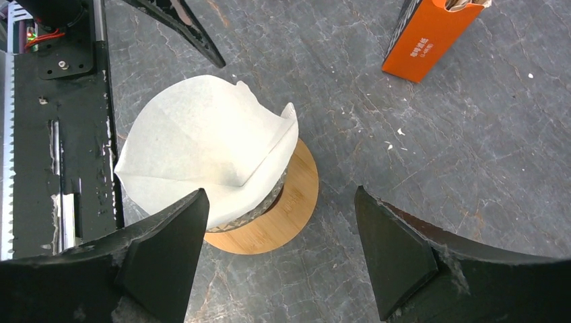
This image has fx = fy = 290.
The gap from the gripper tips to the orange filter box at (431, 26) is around 25.7cm.
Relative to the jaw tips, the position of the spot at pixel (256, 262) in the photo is lower.
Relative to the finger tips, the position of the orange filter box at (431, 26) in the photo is higher.
